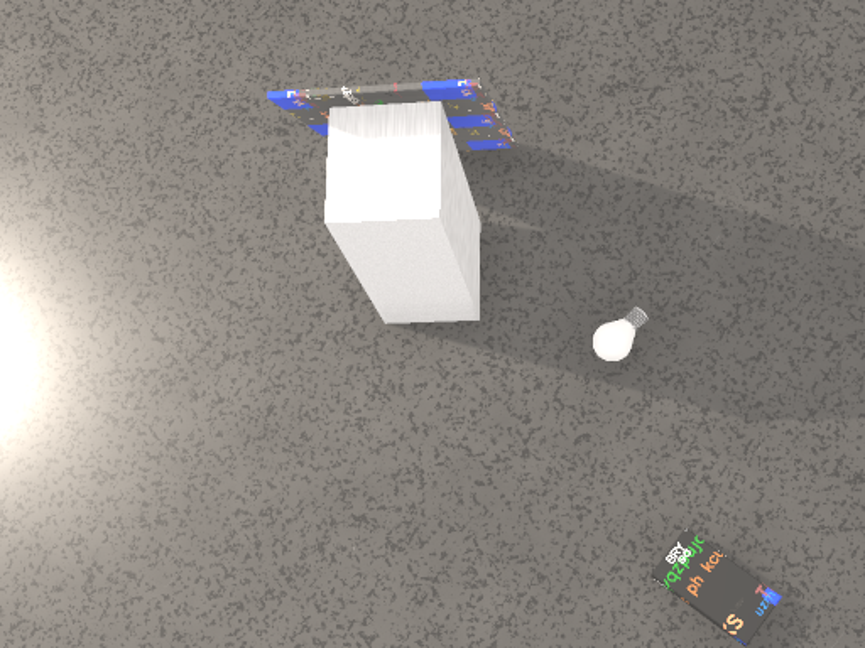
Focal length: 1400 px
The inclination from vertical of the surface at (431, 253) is 0 deg.
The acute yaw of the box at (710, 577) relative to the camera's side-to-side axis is 39 deg.
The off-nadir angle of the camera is 20 deg.
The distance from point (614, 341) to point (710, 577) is 18.2 cm.
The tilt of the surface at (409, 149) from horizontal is 0 deg.
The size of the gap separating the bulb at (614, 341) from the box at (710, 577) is 13.3 cm.
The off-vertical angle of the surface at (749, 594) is 90 deg.
